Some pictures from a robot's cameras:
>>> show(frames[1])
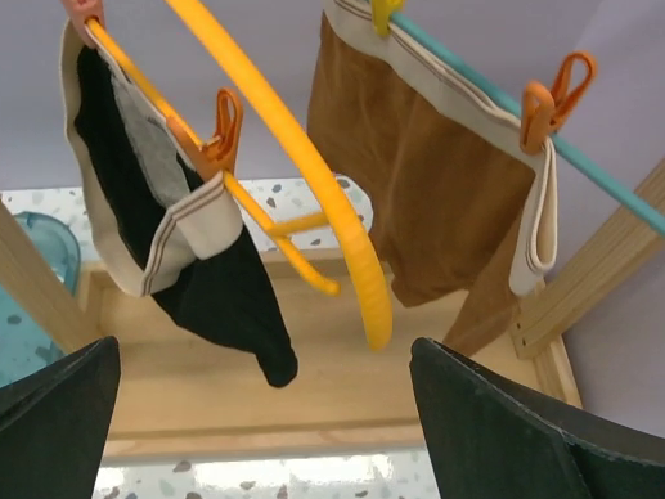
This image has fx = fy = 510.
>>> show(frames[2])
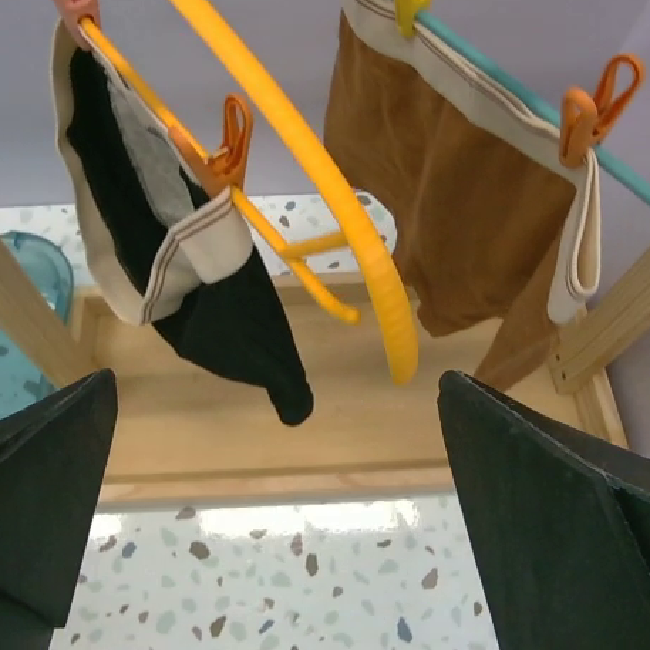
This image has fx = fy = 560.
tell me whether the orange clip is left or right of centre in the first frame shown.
Right.
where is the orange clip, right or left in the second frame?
Right.
